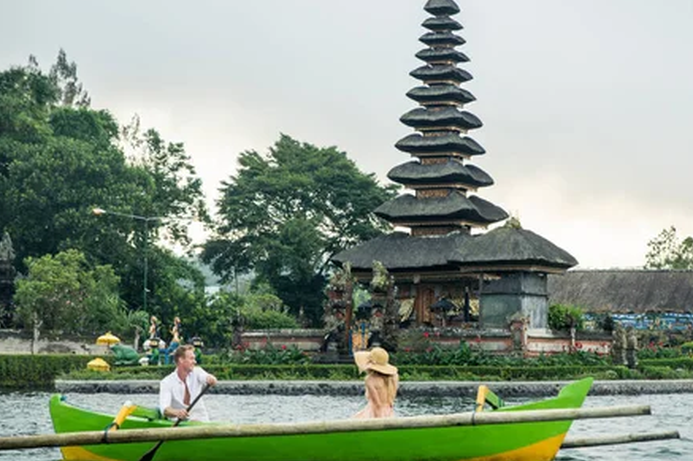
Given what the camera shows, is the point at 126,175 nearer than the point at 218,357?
No

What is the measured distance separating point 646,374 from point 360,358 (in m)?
28.6

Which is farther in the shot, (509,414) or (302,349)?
(302,349)

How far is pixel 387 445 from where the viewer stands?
19.5 metres

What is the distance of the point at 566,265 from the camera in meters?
59.0

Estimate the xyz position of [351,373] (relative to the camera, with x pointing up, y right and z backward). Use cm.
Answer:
(-542, 18, -4620)

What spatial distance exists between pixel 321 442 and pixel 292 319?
59.0 m

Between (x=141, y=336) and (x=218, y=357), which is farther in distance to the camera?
(x=141, y=336)

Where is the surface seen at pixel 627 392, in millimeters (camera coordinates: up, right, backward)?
(-5767, 10006, -43241)

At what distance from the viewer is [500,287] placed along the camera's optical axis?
191 ft

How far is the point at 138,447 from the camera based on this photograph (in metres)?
20.4

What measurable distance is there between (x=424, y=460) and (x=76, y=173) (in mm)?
60064

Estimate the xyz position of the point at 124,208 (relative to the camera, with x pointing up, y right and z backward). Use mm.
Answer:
(1392, -13921, -76527)

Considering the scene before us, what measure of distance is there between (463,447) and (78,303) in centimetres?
5069

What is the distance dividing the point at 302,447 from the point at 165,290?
6012 cm

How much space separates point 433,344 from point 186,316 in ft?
95.8

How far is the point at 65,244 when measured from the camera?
75.0 meters

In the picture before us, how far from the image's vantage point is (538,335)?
55.8m

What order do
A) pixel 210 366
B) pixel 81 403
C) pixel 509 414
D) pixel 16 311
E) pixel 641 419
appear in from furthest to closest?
pixel 16 311 > pixel 210 366 > pixel 81 403 > pixel 641 419 > pixel 509 414

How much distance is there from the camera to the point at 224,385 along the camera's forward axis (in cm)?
4508

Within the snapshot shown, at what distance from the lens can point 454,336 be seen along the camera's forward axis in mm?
52445

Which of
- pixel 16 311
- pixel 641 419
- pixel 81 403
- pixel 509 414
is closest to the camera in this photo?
pixel 509 414

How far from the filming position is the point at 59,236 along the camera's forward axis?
3028 inches
